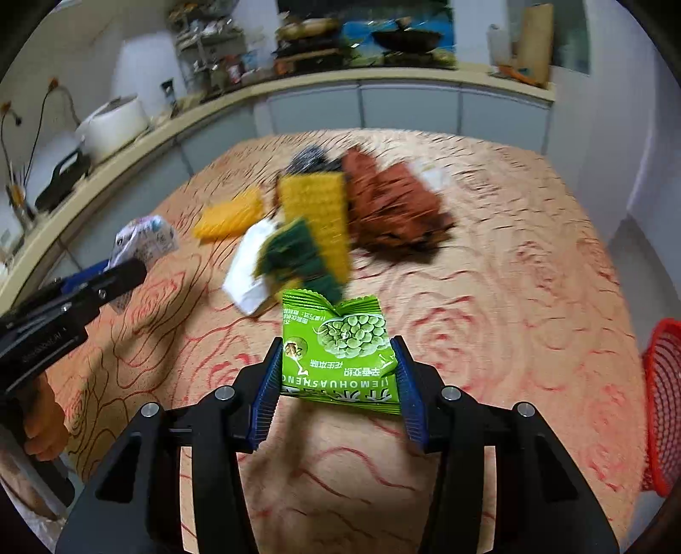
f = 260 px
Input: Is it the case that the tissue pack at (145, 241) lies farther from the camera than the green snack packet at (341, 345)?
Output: yep
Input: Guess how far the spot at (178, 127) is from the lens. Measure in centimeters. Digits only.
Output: 53
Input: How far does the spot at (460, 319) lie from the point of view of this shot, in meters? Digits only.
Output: 0.16
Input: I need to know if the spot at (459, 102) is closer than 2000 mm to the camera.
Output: yep
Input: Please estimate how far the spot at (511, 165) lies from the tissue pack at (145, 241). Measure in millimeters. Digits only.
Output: 442
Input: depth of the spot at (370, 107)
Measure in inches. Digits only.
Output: 31
